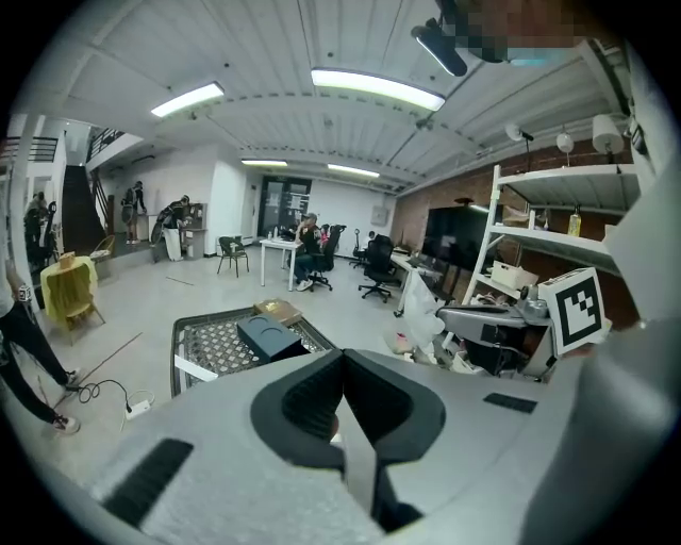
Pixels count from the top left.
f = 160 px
Query: Guess how far the tan box at pixel (277, 310) is from the lens. Report lengths in m. Digits only.
Result: 0.8
Query: Please report the distance between the lens and the dark box at pixel (270, 337). Report lengths in m. Digits only.
Result: 0.6
Query: I'd like the distance from the camera to the surface at (383, 138). Report lengths in m. Digits only.
Result: 2.4
Query: What depth would a depth sensor at the camera report for the surface at (446, 270) in m? Digits only.
Result: 2.0
Query: From where the camera stands, is the surface at (220, 238) or the surface at (280, 349) closer?
Result: surface at (280, 349)
Query: Judge whether the surface at (429, 151) lies more than 5 meters away from the camera.
Result: no
Query: distance the tan box at pixel (277, 310) and the surface at (319, 131)
Report lengths in m. Digits only.
Result: 3.4
